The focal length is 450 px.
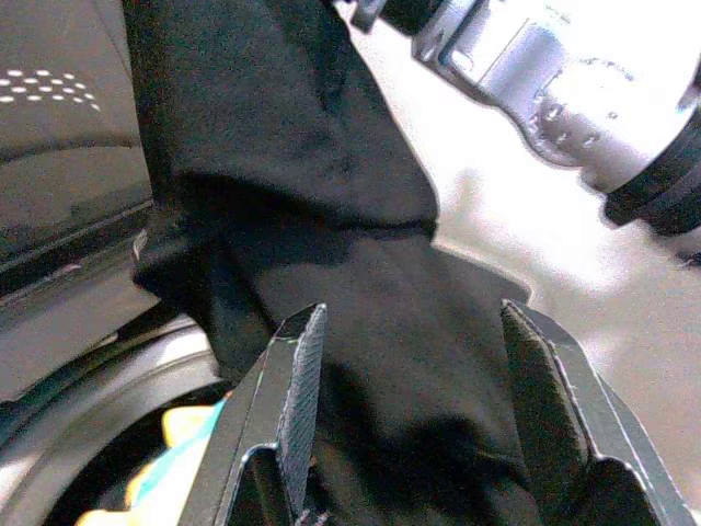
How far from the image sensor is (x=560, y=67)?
0.567ft

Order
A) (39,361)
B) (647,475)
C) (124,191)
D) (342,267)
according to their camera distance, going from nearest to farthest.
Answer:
(647,475), (342,267), (39,361), (124,191)

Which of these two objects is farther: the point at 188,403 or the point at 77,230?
the point at 188,403

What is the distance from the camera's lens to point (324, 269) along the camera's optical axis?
193 mm

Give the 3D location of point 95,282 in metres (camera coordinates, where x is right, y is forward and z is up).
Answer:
(-0.241, 0.416, -0.020)

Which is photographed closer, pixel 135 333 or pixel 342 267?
pixel 342 267

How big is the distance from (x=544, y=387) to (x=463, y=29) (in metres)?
0.150

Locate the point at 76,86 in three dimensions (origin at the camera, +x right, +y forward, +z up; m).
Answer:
(-0.253, 0.405, 0.160)

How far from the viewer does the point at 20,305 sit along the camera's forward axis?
14.73 inches

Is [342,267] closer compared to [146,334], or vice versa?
[342,267]

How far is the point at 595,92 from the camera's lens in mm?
171

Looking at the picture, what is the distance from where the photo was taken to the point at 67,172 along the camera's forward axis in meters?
0.416

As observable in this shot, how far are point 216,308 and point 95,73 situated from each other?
34.1 centimetres

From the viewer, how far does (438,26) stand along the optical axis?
0.178 meters

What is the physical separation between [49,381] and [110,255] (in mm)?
140

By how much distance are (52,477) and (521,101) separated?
1.731 feet

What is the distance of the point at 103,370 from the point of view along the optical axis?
18.83 inches

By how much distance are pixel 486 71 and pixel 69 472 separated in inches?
20.83

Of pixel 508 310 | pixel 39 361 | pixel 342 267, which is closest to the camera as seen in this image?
pixel 508 310

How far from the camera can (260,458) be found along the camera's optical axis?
68mm

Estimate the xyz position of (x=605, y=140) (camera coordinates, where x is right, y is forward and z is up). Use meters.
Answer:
(0.100, 0.174, 0.047)

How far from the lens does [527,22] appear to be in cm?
16.9

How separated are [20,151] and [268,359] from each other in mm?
417
